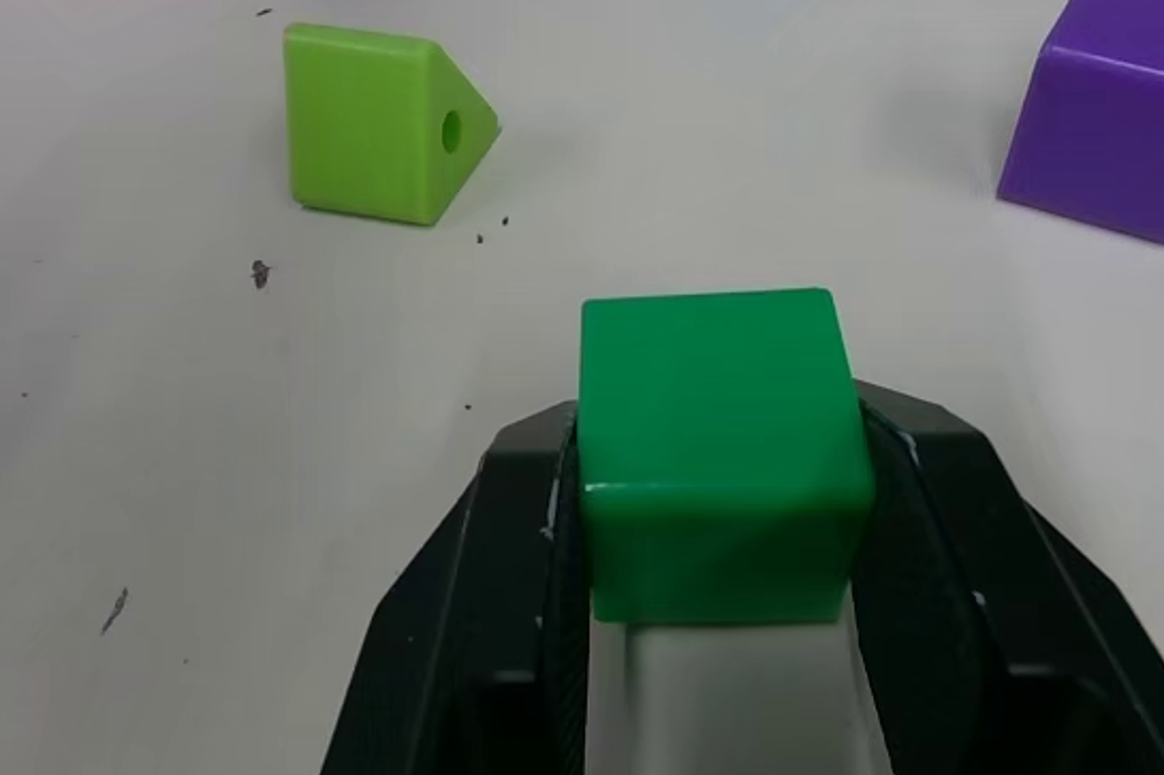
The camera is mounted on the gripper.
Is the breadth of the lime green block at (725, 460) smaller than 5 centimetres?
Yes
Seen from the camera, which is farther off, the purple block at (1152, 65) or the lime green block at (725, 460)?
The purple block
